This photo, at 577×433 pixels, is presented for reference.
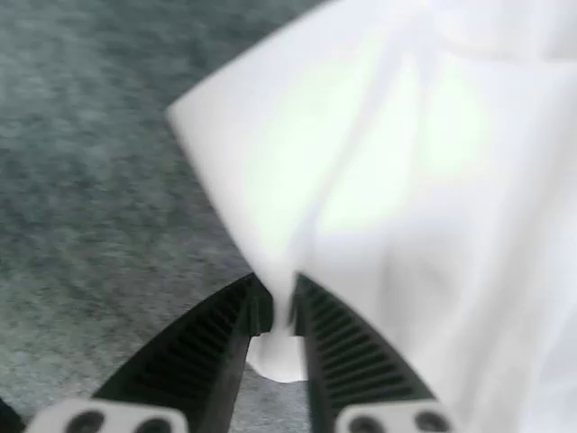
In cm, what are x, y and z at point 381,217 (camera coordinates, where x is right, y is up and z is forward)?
(2.5, 0.0, 11.8)

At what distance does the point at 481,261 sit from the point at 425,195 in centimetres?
3.0

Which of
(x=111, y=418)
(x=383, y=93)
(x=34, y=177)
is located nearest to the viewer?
(x=111, y=418)

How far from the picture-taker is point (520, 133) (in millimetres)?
107

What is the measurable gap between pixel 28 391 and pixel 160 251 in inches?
4.45

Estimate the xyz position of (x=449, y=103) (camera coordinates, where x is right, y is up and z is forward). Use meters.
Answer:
(0.038, 0.028, 0.102)

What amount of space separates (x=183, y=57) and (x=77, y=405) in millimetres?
78

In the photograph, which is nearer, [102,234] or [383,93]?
[383,93]

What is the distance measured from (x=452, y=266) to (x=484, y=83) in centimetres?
5.4

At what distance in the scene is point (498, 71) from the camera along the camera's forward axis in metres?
0.099

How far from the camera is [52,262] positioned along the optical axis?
0.138m

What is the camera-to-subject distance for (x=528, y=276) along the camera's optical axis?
126mm

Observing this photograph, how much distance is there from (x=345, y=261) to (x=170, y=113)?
6.7cm

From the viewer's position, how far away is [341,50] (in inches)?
3.67

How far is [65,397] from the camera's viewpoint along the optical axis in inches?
7.29

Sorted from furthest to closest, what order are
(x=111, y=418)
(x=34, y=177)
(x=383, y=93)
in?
(x=34, y=177), (x=383, y=93), (x=111, y=418)

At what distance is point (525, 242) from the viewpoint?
120mm

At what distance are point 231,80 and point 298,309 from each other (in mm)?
64

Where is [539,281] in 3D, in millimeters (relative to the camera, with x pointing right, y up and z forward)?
(76, -20, 128)

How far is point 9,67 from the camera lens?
0.102 metres

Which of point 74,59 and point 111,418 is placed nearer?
point 111,418

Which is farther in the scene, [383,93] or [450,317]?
[450,317]

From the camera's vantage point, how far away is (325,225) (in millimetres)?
120
